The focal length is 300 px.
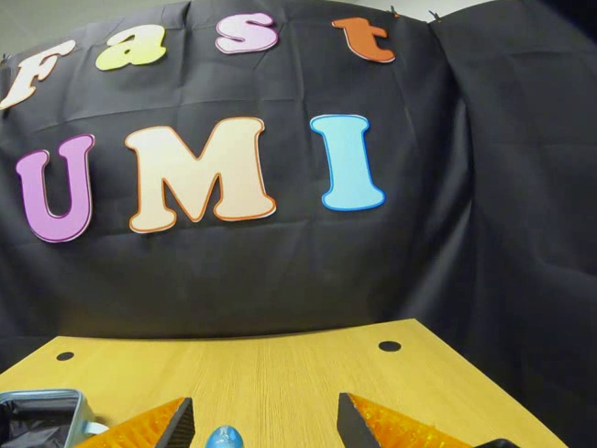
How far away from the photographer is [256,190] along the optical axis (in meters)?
0.73

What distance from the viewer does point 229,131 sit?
73.6 cm

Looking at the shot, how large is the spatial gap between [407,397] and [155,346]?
1.991 feet

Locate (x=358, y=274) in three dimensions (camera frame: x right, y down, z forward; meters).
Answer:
(0.159, 0.147, 0.761)

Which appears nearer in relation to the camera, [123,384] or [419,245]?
[123,384]

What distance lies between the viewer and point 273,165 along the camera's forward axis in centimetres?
74.9

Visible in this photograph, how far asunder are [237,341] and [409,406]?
0.46 meters

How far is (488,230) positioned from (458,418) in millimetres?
691

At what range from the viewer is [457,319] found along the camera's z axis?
2.804 feet

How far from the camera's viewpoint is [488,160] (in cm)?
81.2

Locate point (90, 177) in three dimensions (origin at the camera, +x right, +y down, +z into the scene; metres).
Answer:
(-0.533, -0.167, 0.635)

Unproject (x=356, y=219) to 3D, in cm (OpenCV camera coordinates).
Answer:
(15.1, -1.5, 76.6)

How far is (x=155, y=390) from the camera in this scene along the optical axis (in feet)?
1.42

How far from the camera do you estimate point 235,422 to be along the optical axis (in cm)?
35.9

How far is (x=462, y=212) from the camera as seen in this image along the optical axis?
880 millimetres

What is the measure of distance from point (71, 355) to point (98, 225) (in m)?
0.40

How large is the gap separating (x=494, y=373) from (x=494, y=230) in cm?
52.2

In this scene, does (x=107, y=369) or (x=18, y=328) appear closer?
(x=107, y=369)

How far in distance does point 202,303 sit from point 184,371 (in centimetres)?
21.1

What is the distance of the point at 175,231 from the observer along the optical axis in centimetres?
67.7
